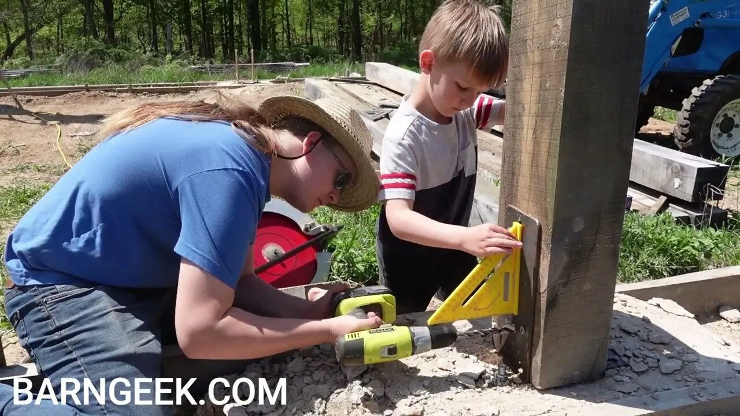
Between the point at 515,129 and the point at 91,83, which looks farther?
the point at 91,83

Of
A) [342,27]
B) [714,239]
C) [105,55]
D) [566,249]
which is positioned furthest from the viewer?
[342,27]

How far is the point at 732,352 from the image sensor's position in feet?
6.52

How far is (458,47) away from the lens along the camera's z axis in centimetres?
186

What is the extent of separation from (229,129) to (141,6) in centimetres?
3239

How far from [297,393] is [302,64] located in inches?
575

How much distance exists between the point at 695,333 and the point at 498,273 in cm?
91

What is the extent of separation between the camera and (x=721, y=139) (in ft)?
19.2

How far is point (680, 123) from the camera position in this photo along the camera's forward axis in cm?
569

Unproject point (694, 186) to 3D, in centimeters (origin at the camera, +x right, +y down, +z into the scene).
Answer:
(217, -15, 388)

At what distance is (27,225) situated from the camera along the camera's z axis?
1.76 m

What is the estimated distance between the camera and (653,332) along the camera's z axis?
6.86ft

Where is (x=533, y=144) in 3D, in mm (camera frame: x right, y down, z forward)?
(446, -172, 1579)

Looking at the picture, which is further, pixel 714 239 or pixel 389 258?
pixel 714 239

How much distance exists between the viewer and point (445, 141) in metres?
2.15

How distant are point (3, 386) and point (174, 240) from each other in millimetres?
678

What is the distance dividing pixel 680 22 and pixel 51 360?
6227 mm

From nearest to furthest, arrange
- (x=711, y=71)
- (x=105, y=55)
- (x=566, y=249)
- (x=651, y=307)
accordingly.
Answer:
(x=566, y=249) < (x=651, y=307) < (x=711, y=71) < (x=105, y=55)

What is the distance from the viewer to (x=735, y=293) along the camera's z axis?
2.73m

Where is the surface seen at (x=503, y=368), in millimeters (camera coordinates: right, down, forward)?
(431, 521, 1877)

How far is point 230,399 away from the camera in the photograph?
1.82m

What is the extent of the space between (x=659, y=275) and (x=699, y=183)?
44.5 inches

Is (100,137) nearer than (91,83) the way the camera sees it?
Yes
